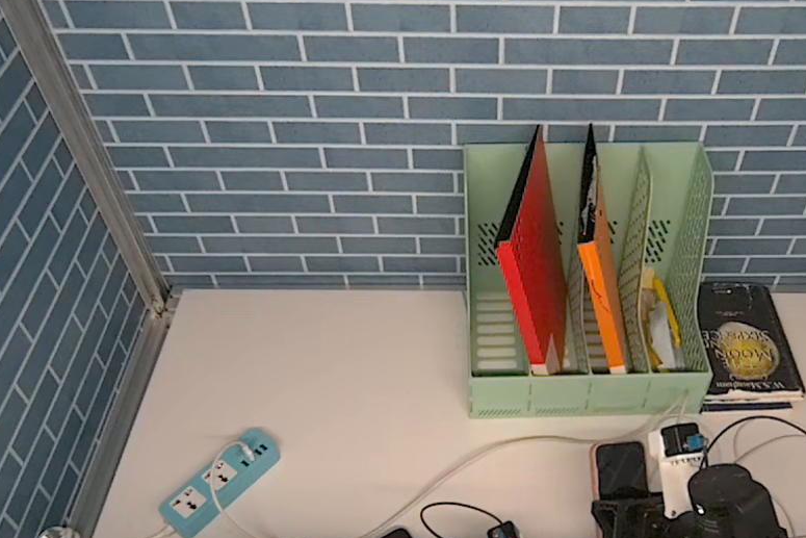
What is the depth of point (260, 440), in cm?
102.7
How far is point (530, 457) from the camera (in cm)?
105.7
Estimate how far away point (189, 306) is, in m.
1.221
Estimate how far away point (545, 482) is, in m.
1.069
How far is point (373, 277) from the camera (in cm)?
125.8
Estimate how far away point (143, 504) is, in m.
0.984
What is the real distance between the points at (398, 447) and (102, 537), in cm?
38.4
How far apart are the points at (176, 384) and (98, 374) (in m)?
0.110
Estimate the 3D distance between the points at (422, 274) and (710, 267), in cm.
47.0
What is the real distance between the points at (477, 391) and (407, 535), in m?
0.207
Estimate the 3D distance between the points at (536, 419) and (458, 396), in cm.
11.9
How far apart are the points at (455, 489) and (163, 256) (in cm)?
62.3
